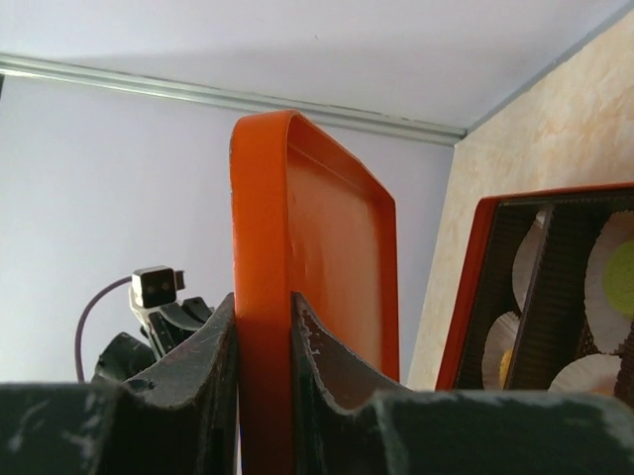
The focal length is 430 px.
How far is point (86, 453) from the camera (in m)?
0.031
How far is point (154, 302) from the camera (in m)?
0.468
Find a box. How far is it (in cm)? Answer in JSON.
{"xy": [464, 297], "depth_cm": 39.6}
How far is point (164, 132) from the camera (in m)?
0.849
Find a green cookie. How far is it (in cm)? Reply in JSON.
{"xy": [627, 267], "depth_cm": 24.9}
